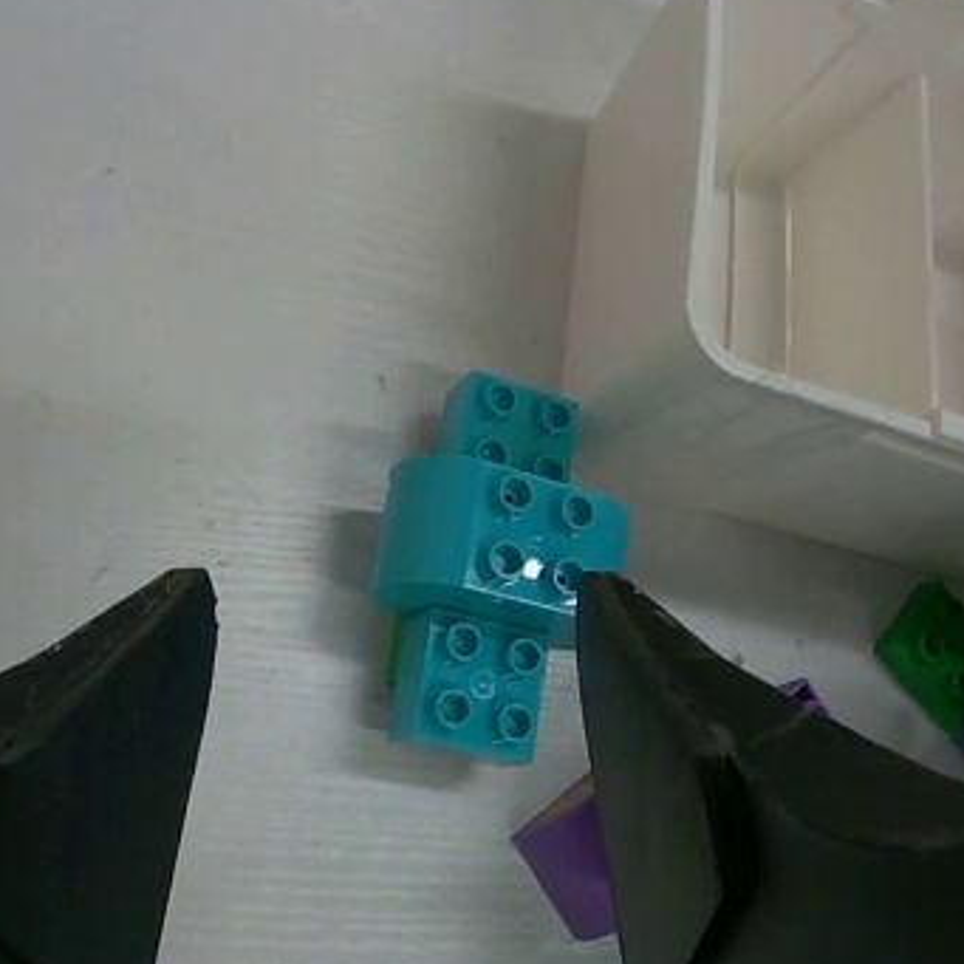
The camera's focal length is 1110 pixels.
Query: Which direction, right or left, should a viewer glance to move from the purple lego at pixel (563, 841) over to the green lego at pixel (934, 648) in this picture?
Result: right
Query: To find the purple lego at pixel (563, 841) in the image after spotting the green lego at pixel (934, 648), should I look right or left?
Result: left
